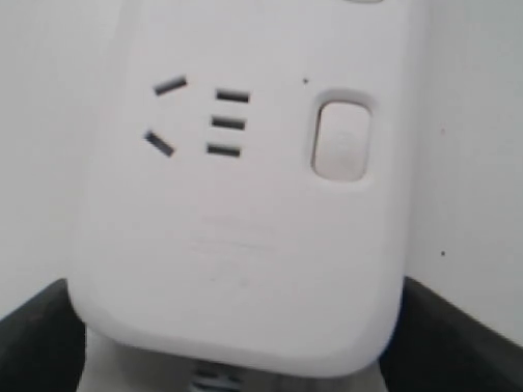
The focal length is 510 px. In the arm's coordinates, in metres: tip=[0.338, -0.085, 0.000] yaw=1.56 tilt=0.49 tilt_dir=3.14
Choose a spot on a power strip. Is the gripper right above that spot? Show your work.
Power strip: at (242, 231)
Going straight down, the gripper lands at: (236, 335)
Gap right in the picture ≈ 0.001 m
Gap up in the picture ≈ 0.023 m
Picture right, in the arm's axes = (cos(yaw), sin(yaw)) = (cos(1.56), sin(1.56)) = (0.011, 1.000)
Picture up, in the arm's axes = (-sin(yaw), cos(yaw)) = (-1.000, 0.011)
Move = gap right × picture right + gap up × picture up = 0.001 × (0.011, 1.000) + 0.023 × (-1.000, 0.011) = (-0.023, 0.001) m
New position = tip + move = (0.338, -0.085) + (-0.023, 0.001) = (0.315, -0.084) m
Distance to move = √((-0.023)² + 0.001²) = 0.023 m
Lined up (within 0.02 m)? 0.023 ≥ 0.02, so no
